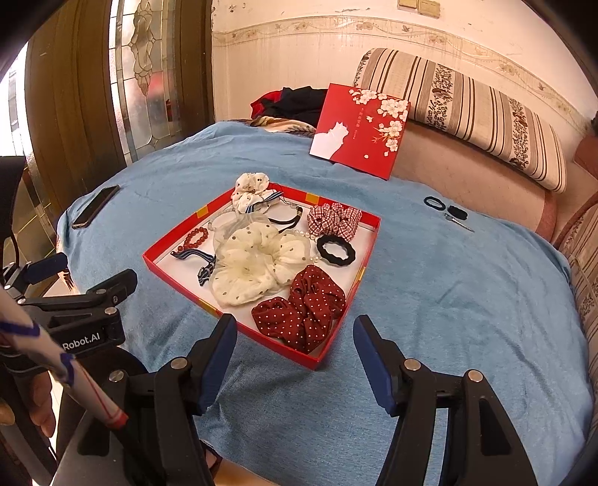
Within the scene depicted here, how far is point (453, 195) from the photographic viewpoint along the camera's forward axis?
0.543 meters

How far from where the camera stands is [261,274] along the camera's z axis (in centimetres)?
24.9

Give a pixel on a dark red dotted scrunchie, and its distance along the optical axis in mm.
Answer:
[303, 308], 225 mm

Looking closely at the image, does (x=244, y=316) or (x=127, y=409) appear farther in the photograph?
(x=244, y=316)

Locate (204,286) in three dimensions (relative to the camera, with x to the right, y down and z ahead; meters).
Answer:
(-0.112, 0.033, 0.265)

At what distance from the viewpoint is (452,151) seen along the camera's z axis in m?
0.491

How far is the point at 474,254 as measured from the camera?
1.143 ft

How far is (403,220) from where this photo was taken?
40.5 cm

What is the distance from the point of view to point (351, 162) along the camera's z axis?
0.563 m

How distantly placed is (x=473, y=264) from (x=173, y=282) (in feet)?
1.588

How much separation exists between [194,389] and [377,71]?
790 millimetres

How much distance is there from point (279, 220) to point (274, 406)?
0.910 feet

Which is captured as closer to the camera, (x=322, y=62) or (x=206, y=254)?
(x=206, y=254)

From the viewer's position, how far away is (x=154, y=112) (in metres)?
0.792

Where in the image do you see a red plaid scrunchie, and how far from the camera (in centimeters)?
[335, 221], 33.7 centimeters

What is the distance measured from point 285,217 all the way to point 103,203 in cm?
45.4

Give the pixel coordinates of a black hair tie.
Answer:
[336, 251]

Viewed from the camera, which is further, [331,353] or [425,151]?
[425,151]

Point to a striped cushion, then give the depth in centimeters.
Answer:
[467, 112], 39.7 centimeters

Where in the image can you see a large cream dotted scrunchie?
(258, 262)

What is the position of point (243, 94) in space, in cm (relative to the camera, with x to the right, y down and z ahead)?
(-28.8, -90.3, 100.6)

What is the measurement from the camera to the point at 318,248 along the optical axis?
0.308 meters

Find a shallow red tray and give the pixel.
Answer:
[176, 273]
